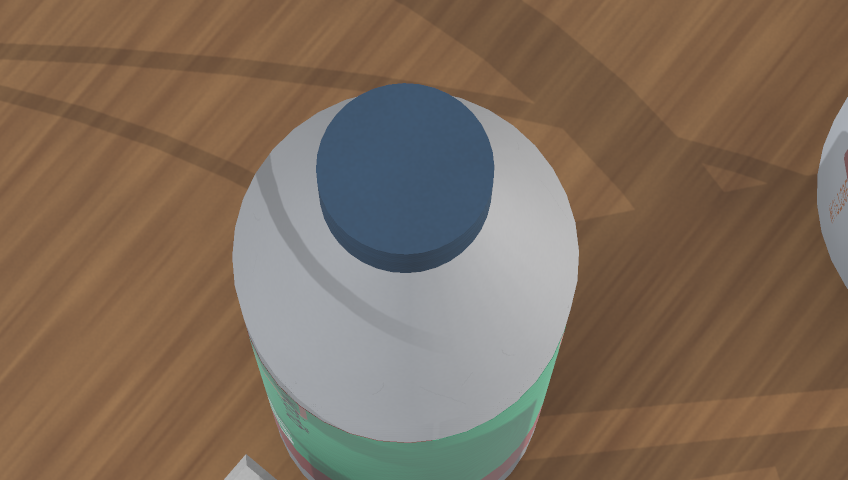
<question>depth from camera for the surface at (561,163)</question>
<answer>0.590 metres.</answer>
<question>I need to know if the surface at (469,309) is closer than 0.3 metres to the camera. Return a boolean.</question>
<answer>False</answer>
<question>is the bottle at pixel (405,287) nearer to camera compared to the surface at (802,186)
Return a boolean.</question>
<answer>True</answer>
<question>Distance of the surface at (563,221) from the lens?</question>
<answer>0.442 metres.</answer>
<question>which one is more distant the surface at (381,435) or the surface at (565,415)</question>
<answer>The surface at (565,415).</answer>
